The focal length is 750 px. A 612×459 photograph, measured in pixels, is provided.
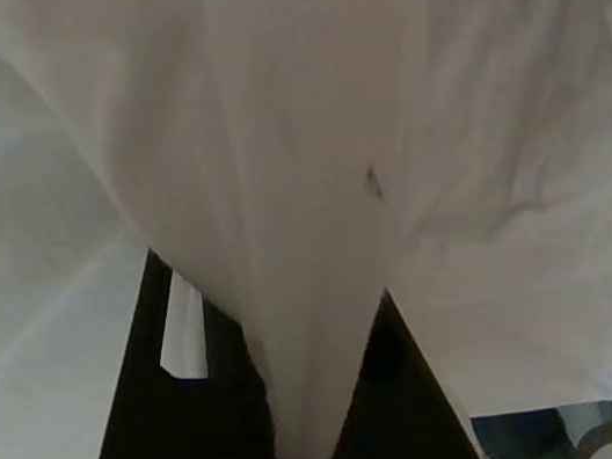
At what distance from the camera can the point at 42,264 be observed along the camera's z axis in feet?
1.051

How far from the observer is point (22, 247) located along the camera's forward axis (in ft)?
1.039

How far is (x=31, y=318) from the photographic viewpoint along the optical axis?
33.1 centimetres

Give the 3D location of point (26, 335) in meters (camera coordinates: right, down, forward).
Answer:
(-0.129, 0.049, 0.334)

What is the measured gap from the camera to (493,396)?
15.70 inches

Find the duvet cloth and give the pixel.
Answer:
(294, 115)

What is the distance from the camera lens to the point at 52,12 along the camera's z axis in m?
0.256

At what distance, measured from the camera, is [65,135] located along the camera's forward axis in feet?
0.935

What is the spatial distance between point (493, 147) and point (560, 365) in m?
0.129

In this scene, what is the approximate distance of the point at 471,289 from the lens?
357 mm

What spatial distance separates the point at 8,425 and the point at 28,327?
6.0cm

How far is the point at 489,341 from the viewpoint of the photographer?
14.74 inches

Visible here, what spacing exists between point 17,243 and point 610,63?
25.3 centimetres

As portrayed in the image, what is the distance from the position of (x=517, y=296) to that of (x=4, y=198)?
234mm

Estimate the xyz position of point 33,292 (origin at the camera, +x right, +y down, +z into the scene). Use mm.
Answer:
(-123, 29, 326)
